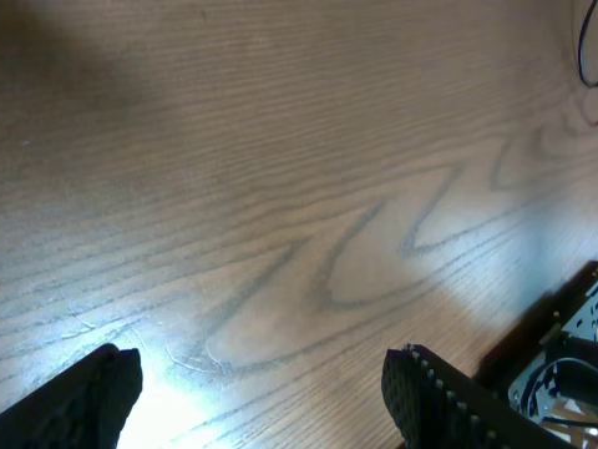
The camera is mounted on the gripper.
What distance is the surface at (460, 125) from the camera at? 0.374m.
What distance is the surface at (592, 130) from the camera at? 0.560m.
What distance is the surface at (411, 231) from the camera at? 0.338m.
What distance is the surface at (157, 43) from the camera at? 0.206m.
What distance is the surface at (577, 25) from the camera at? 0.520m.
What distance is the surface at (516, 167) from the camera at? 0.440m.
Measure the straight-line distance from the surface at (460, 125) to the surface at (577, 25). 0.287m.
